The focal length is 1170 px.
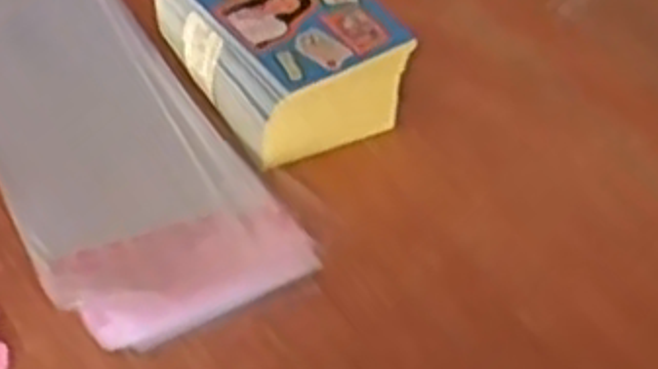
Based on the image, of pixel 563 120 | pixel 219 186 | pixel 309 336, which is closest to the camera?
pixel 309 336

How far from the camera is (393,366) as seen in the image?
0.396 meters

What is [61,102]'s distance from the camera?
46.9cm

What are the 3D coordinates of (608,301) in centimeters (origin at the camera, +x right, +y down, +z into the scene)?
(10.1, 4.2, 42.6)

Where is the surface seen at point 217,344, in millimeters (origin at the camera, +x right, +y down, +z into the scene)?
(-38, 55, 397)

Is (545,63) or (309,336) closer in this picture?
(309,336)

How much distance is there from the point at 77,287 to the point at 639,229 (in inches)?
8.39

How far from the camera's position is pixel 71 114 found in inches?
18.29

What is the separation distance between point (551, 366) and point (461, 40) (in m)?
0.176

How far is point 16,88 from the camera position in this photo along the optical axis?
47.0 centimetres

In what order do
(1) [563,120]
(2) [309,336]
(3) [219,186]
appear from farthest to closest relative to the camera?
(1) [563,120] → (3) [219,186] → (2) [309,336]

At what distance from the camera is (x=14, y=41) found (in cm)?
49.1

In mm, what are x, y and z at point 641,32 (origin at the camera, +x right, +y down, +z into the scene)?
(144, -70, 544)

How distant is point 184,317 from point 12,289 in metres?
0.063

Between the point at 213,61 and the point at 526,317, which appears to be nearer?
the point at 526,317

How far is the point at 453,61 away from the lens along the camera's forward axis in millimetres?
510

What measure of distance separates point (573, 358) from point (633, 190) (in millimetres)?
86

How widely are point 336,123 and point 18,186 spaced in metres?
0.122

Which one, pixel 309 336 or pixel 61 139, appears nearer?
pixel 309 336

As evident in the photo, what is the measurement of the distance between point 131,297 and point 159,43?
5.75 inches

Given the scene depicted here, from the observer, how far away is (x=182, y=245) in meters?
0.417

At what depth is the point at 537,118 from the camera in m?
0.487

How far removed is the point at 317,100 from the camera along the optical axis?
44.0cm
